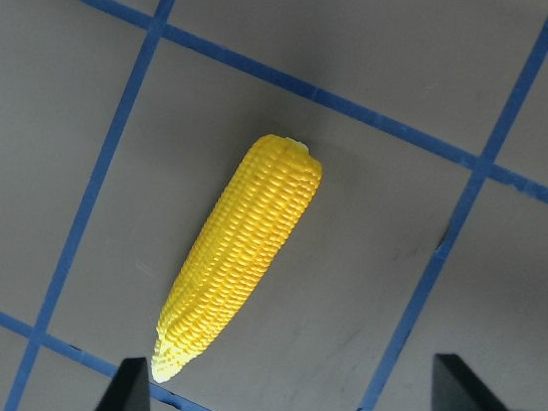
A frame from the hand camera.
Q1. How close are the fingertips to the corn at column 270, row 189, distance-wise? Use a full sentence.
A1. The Euclidean distance from the gripper fingertips to the corn at column 270, row 189 is 5.1 inches.

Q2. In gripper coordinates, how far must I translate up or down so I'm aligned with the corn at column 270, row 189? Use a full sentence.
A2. For the arm to point straight at the corn at column 270, row 189, its up/down shift in the end effector's frame is 2.0 inches up.

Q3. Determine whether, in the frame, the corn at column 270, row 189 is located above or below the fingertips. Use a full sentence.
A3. The corn at column 270, row 189 appears above the fingertips in the frame.

